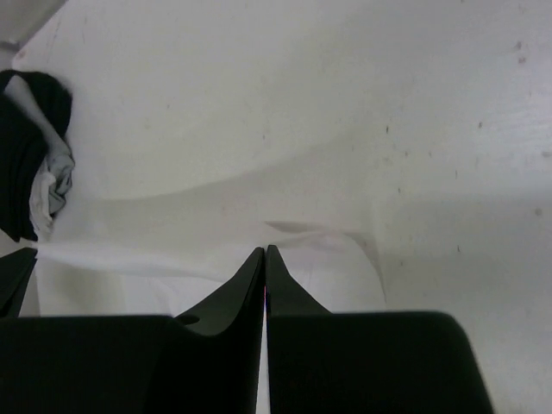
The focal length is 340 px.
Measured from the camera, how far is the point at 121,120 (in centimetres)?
41.2

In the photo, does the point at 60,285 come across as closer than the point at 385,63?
No

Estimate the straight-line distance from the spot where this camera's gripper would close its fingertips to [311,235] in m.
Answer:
0.115

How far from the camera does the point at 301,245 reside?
0.267 meters

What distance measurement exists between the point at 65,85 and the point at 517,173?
57.1 centimetres

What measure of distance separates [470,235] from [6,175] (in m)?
0.571

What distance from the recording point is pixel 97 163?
45.6cm

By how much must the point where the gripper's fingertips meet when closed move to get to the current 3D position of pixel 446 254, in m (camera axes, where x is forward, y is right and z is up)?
(0.055, 0.107, -0.007)

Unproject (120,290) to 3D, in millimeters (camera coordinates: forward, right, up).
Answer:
(444, -207, -106)

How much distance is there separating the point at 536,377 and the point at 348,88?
0.669 ft

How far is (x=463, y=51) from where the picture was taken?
0.191m

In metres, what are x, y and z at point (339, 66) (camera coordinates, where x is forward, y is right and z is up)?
(0.236, 0.043, 0.100)

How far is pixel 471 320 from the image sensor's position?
0.198m

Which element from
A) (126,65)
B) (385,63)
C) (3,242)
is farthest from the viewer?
(3,242)

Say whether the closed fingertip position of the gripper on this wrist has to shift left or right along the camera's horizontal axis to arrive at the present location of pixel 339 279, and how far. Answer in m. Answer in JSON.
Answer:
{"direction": "right", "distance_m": 0.050}

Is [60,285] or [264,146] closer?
[264,146]

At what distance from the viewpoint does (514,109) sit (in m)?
0.179

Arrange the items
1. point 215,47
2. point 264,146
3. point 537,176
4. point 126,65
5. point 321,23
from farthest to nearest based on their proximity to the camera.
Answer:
point 126,65, point 215,47, point 264,146, point 321,23, point 537,176

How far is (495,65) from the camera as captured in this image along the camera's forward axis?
0.182 m

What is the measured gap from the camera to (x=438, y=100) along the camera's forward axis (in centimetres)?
20.0

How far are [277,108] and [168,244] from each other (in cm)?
19.6

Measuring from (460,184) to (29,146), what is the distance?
524 millimetres

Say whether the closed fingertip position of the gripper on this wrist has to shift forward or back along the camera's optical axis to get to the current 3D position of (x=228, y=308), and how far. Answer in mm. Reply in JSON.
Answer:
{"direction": "back", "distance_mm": 66}

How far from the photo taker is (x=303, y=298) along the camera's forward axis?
8.9cm

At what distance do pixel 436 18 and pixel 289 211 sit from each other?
6.30 inches

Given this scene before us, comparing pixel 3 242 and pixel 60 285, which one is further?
pixel 3 242

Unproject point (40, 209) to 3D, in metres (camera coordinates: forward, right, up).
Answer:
(0.523, -0.368, 0.001)
